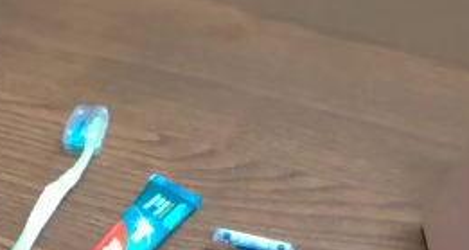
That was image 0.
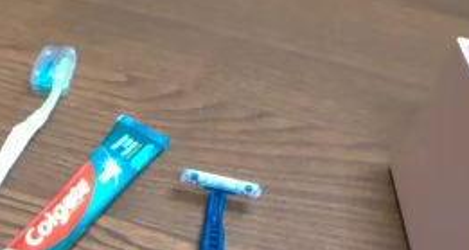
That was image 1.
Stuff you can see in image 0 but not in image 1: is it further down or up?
up
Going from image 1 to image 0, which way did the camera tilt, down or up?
up
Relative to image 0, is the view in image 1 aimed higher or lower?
lower
